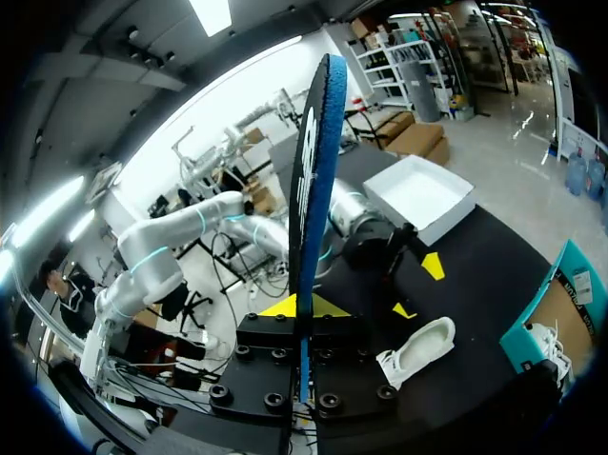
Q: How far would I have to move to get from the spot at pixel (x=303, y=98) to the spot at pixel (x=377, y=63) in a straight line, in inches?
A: 80.5 in
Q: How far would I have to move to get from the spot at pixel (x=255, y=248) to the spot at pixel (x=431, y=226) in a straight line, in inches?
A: 69.1 in
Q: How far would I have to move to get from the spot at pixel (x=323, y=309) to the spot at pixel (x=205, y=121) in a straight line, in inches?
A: 194.7 in
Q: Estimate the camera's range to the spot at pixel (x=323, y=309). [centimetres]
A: 9.3 cm
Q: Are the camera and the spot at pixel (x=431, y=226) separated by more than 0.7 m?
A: nope
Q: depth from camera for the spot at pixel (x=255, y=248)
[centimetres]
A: 202.1 cm
